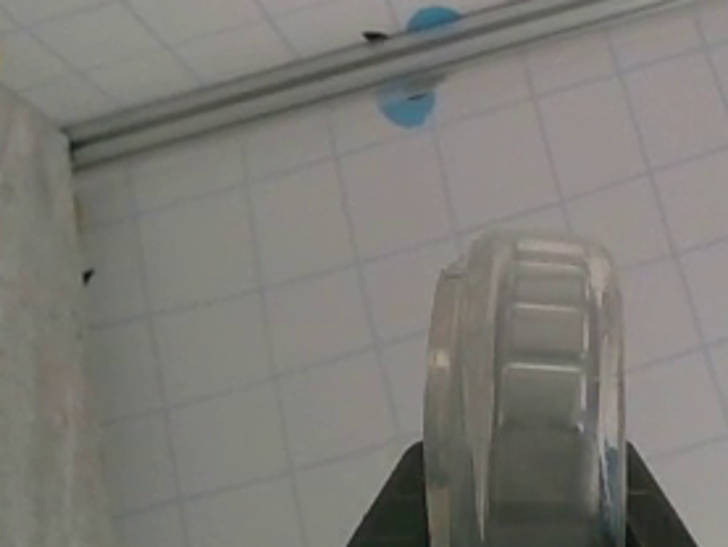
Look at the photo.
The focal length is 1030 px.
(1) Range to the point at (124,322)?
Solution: Approximately 872 mm
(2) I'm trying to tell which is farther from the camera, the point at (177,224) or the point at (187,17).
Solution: The point at (177,224)
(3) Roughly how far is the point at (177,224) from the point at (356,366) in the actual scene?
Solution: Approximately 194 mm
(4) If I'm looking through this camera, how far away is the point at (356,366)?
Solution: Approximately 824 mm
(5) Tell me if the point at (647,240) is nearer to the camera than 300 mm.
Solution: No
